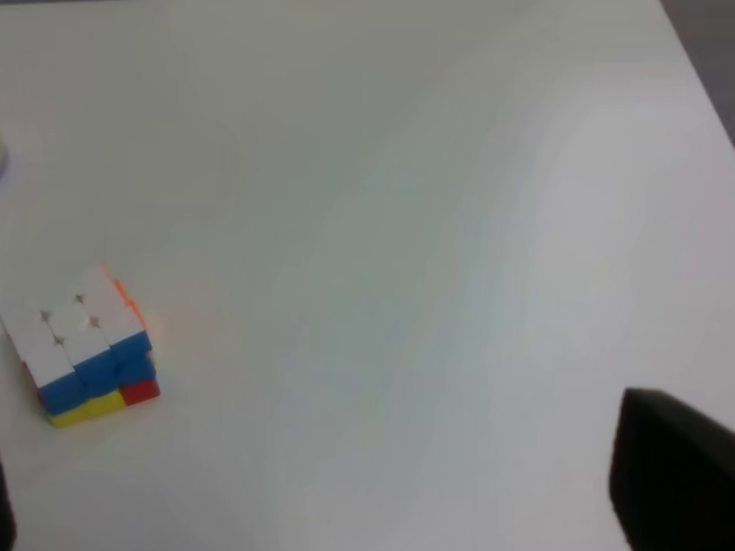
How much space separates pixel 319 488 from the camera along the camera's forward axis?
0.396m

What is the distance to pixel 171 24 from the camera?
25.18 inches

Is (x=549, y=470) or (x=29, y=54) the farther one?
(x=29, y=54)

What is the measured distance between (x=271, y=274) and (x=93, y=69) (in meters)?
0.257

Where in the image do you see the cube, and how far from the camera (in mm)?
[85,350], 388 mm

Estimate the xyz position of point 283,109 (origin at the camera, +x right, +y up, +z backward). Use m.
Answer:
(-0.066, 0.131, -0.580)

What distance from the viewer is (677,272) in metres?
0.495

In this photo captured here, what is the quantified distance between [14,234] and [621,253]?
0.410 metres

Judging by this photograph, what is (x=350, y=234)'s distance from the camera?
19.90 inches

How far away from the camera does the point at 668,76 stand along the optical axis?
62.0 cm

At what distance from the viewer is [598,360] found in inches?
17.76

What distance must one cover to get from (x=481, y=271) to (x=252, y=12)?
0.333 meters

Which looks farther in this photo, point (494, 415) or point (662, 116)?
point (662, 116)

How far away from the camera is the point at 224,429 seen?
0.415 m

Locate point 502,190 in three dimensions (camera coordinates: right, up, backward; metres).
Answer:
(0.099, 0.062, -0.536)

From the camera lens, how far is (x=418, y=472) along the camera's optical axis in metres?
0.404

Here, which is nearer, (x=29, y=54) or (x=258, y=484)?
(x=258, y=484)

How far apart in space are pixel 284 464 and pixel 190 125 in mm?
286
